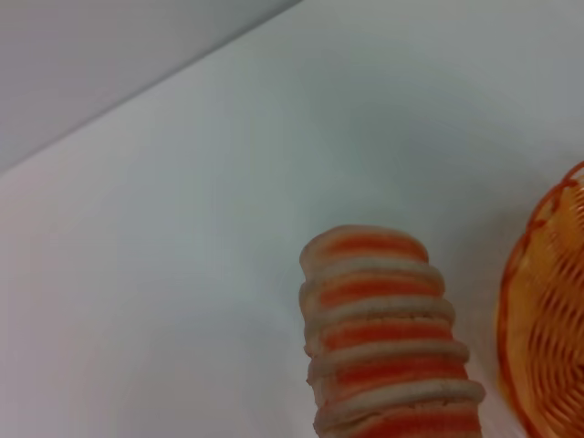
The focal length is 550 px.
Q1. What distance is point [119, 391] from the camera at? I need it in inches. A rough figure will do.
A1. 11

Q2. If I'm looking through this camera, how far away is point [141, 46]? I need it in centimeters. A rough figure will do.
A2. 34

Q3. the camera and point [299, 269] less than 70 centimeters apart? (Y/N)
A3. Y

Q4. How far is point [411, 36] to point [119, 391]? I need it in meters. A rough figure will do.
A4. 0.30

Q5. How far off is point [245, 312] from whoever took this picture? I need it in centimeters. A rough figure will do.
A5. 30

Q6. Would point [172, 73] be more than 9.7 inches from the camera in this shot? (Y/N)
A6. Y

